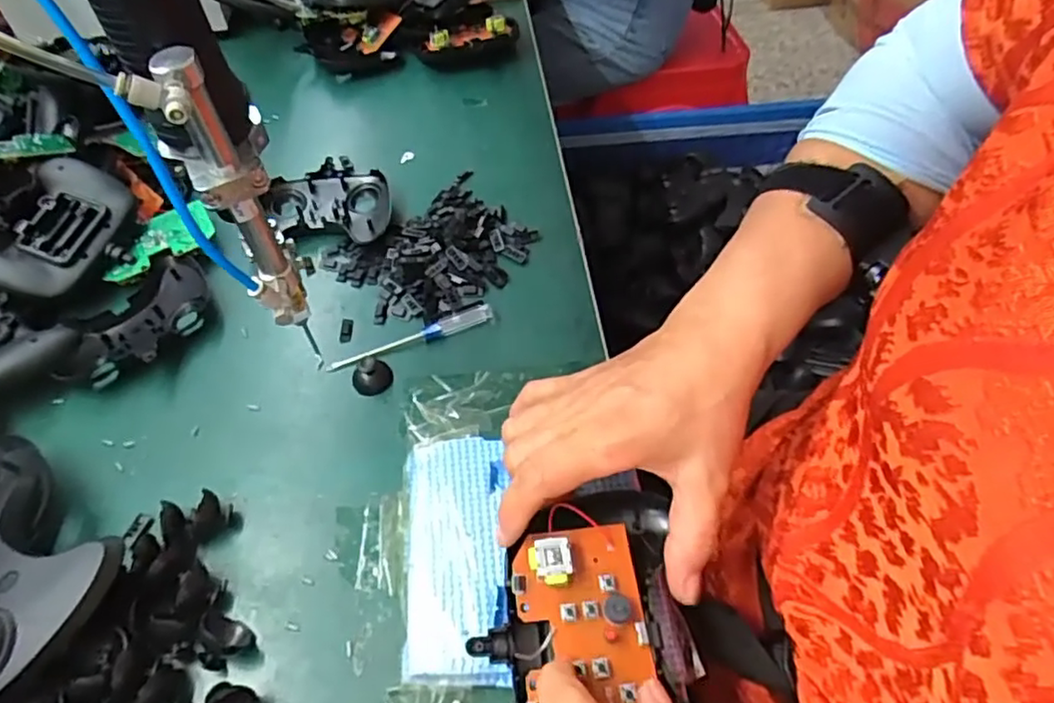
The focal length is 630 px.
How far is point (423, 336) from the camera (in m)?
0.433
